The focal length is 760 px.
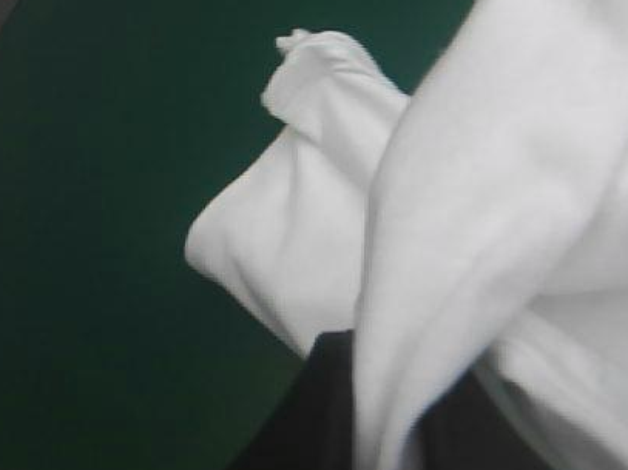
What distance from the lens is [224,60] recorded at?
517 mm

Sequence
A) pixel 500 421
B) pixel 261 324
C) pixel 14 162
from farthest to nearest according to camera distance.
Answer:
pixel 14 162 > pixel 261 324 > pixel 500 421

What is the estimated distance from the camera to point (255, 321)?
430mm

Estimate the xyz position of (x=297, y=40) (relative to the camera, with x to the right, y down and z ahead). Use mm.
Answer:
(-11, -123, 476)

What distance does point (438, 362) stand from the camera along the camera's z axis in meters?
0.10

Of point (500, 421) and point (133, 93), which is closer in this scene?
point (500, 421)

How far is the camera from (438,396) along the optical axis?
0.10 meters

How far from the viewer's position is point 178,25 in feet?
1.82

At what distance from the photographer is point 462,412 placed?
0.09 meters

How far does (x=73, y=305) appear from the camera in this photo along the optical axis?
0.51 meters

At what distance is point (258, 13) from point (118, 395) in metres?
0.26

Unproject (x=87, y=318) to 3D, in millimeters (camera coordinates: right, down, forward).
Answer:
(-142, 52, 499)

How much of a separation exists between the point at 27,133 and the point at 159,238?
0.18m

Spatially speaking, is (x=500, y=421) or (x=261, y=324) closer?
(x=500, y=421)

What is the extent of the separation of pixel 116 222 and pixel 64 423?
0.13 meters

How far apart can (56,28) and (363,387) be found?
1.972 ft

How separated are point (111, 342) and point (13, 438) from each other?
0.09 meters

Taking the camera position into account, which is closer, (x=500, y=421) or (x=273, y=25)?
(x=500, y=421)

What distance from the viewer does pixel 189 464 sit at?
421mm

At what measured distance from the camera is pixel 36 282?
1.757 ft

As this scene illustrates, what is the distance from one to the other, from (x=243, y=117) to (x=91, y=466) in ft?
0.73

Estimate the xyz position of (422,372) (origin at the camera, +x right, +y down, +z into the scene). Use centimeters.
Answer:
(1.4, 1.8, 10.2)

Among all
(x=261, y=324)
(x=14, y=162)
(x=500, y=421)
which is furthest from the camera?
(x=14, y=162)
